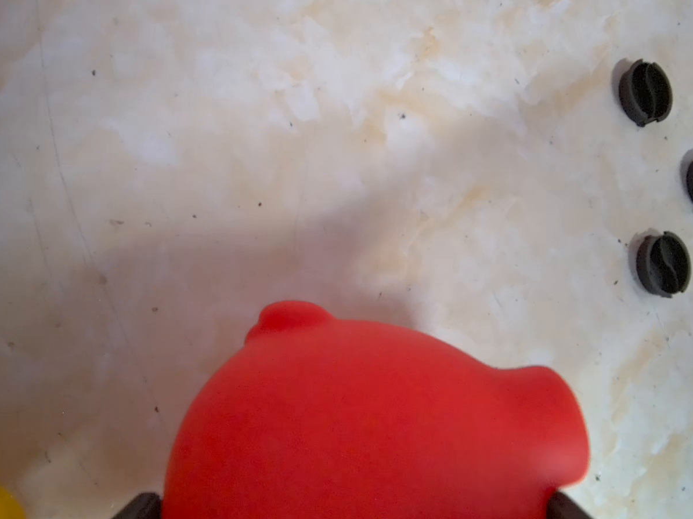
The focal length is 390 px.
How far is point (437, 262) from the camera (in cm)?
18.7
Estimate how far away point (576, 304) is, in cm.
21.1
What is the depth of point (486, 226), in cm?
19.7
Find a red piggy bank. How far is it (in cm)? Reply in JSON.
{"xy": [370, 464], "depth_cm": 7.5}
